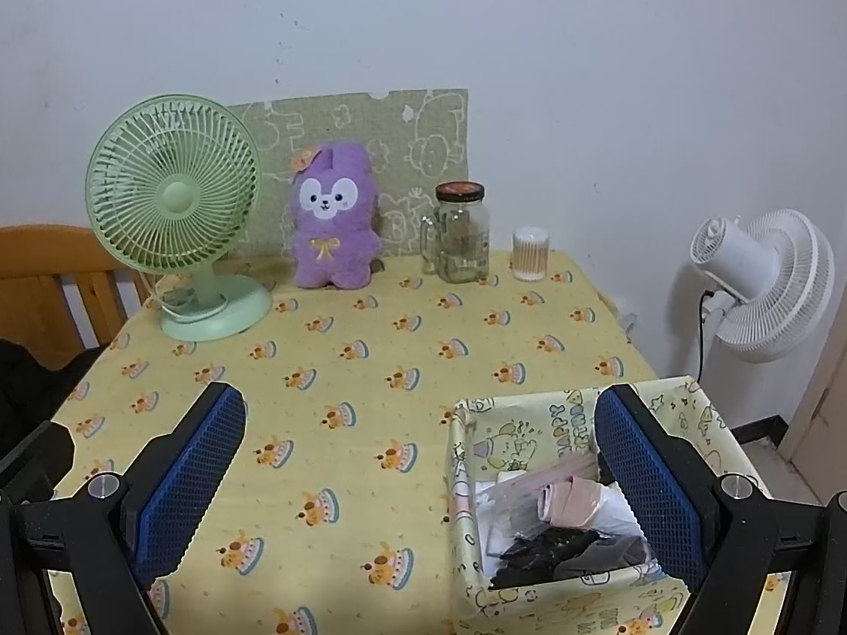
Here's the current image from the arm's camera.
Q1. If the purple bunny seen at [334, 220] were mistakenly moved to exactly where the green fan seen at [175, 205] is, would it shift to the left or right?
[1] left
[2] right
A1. 1

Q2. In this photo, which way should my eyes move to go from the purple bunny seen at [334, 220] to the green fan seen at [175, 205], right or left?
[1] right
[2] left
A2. 2

